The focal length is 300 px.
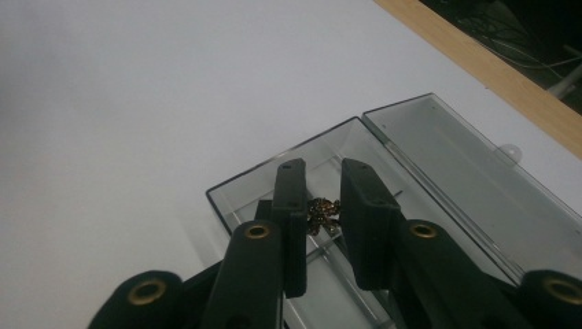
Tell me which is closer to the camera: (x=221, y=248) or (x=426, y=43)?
(x=221, y=248)

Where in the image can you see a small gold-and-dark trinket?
(323, 213)

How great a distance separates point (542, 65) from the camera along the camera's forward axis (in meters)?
1.444

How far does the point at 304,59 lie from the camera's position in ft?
1.056

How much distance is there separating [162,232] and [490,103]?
33.6cm

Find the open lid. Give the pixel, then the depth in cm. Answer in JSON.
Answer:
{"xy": [466, 185], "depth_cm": 25.4}

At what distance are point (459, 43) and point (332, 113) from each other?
0.236 m

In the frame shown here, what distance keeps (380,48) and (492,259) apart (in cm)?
25.6

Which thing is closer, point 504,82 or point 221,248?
point 221,248

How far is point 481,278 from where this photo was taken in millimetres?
53

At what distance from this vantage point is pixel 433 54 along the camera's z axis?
348 mm

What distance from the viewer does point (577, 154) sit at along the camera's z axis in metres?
0.296

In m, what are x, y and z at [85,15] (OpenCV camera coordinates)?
(-0.222, -0.161, 0.320)

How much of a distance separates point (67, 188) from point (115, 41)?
0.556 feet

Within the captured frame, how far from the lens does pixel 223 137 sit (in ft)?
0.840

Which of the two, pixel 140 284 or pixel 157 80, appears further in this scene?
pixel 157 80

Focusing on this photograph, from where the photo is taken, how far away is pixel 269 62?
0.313 meters

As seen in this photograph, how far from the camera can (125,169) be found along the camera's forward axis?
230mm

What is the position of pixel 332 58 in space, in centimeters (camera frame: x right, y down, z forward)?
(4.6, -11.7, 32.8)
